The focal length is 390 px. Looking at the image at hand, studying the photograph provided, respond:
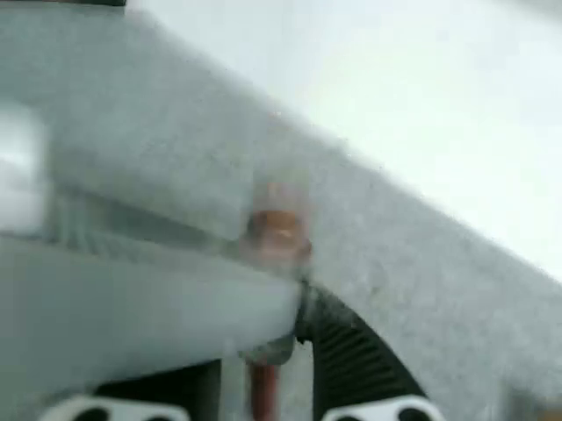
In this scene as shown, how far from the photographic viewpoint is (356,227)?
38.0 centimetres

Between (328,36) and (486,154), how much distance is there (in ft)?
0.744

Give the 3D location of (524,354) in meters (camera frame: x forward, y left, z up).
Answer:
(0.308, -0.181, -0.112)

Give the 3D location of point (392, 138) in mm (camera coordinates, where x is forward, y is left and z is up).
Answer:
(466, -118, 86)

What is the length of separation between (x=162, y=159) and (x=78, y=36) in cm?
33.1

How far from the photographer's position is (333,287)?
0.303 meters

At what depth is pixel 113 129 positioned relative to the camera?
0.391 meters

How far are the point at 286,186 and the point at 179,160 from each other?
10.8 centimetres

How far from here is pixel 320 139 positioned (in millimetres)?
520

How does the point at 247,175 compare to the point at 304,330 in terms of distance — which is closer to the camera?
the point at 304,330

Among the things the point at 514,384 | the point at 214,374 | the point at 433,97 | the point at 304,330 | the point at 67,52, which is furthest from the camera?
the point at 67,52

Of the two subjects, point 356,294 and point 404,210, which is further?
point 404,210

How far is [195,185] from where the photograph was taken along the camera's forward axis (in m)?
0.356

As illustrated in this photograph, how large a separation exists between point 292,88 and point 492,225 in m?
0.295

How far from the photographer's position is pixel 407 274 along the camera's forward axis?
34.5 centimetres

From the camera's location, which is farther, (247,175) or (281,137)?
(281,137)

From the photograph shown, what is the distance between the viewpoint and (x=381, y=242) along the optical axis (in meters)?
0.373

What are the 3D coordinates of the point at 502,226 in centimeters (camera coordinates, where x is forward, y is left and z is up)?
(42.7, -22.7, -1.7)

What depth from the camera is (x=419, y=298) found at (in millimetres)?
324

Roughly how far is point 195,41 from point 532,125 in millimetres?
465

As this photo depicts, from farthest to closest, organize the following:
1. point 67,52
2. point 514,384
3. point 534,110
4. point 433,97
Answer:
1. point 67,52
2. point 433,97
3. point 534,110
4. point 514,384

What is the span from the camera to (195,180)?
36.3 cm

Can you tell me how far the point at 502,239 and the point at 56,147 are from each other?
447mm
